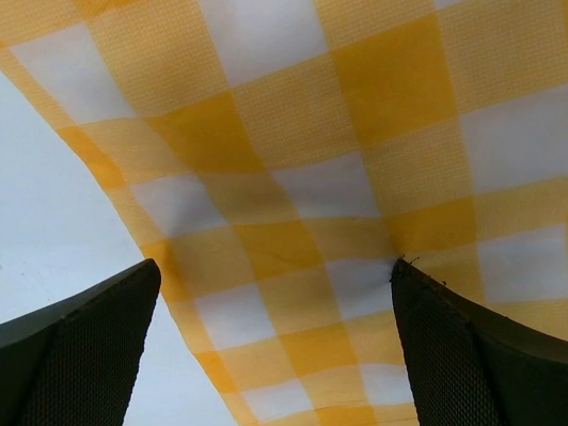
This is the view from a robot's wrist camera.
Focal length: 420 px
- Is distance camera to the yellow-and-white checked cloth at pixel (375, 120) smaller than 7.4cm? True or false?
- False
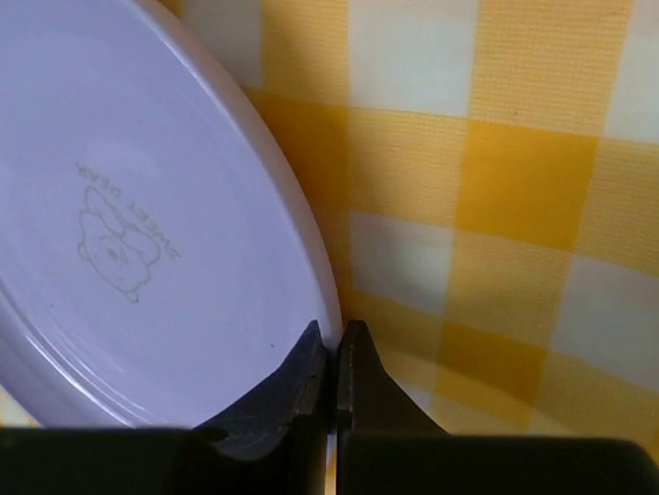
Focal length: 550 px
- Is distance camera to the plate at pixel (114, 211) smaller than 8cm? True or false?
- False
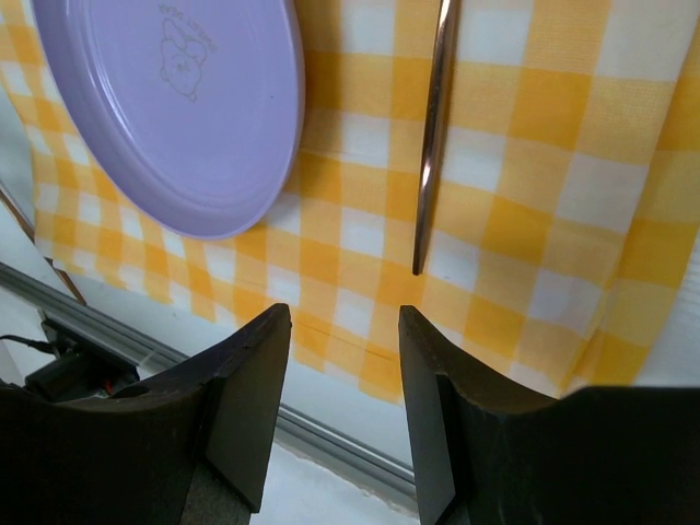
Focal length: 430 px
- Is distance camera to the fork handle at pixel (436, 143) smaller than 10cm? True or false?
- False
